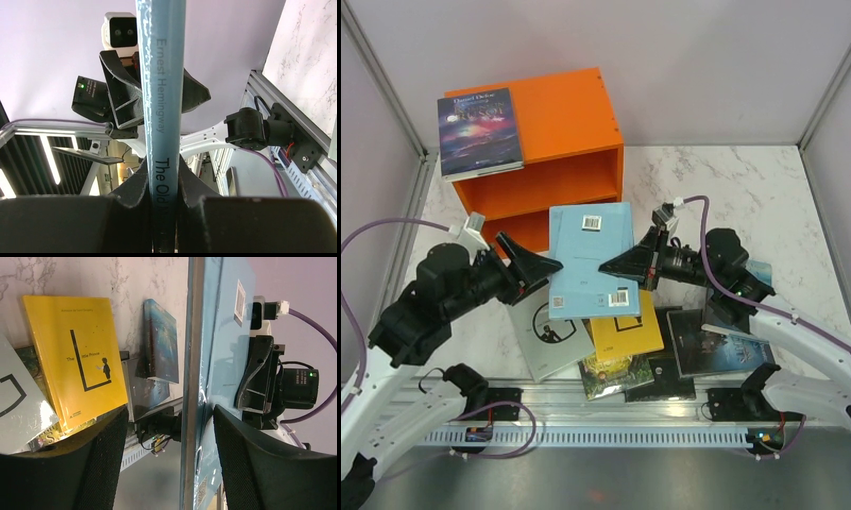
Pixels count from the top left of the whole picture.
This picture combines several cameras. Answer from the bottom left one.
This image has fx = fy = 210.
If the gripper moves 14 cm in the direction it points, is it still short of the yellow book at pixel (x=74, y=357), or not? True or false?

True

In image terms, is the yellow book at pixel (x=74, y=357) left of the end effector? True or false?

True

